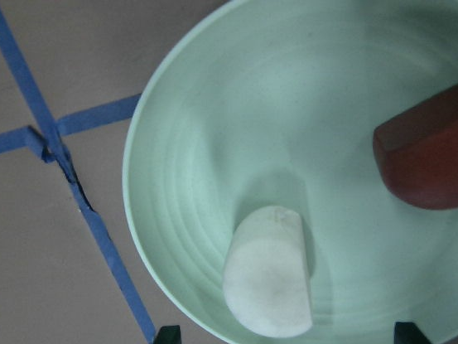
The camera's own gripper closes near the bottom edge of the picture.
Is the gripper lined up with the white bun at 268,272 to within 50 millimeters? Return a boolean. true
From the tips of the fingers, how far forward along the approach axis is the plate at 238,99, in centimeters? 3.0 centimeters
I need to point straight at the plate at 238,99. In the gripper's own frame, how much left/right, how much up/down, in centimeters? left: 2.1 centimeters, up: 10.2 centimeters
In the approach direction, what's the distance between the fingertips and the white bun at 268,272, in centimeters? 2.1 centimeters
